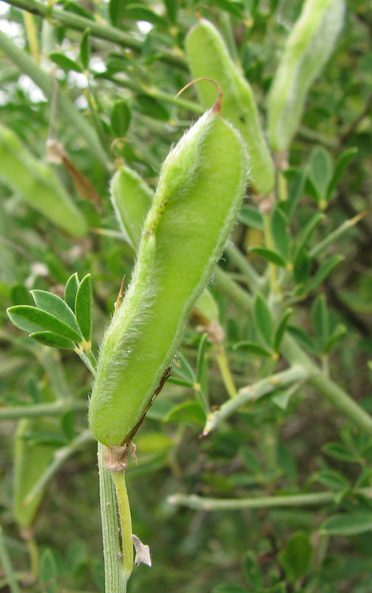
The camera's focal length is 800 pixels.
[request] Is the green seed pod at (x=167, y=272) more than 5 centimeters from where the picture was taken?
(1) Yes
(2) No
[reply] 1
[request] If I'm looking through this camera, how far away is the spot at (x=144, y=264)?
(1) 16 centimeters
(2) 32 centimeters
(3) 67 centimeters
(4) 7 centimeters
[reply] 4
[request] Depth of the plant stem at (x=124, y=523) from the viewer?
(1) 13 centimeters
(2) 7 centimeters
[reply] 2
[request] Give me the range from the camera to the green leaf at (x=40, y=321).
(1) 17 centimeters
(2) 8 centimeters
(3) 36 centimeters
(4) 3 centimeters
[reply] 2
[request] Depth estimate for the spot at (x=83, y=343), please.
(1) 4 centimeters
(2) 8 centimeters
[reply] 2
